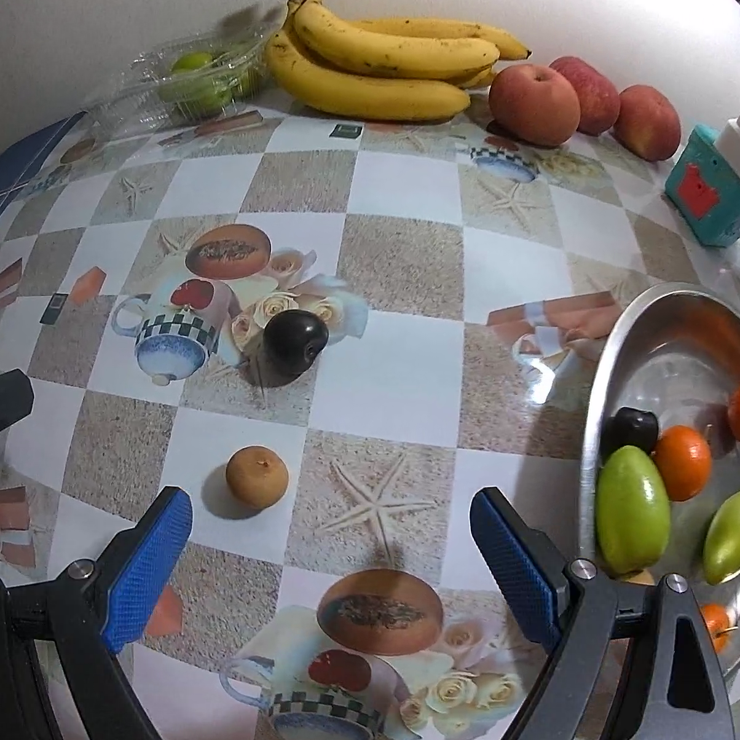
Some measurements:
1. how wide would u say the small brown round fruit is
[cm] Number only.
2.5
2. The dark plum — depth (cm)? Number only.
13.0
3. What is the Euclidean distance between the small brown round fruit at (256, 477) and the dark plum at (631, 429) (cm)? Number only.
16.6
